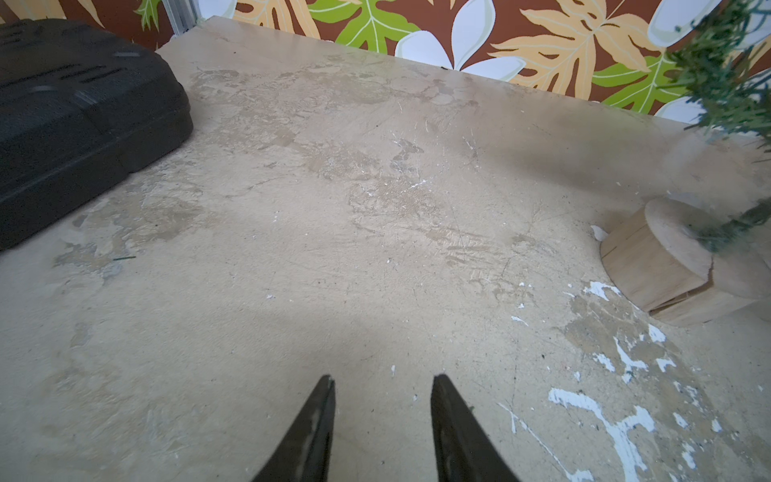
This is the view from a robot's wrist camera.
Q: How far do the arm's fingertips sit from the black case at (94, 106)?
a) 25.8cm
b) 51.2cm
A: a
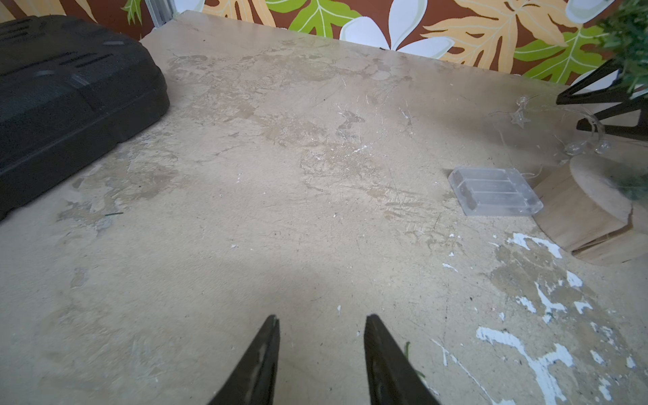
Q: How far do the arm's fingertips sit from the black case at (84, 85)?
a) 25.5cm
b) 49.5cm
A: a
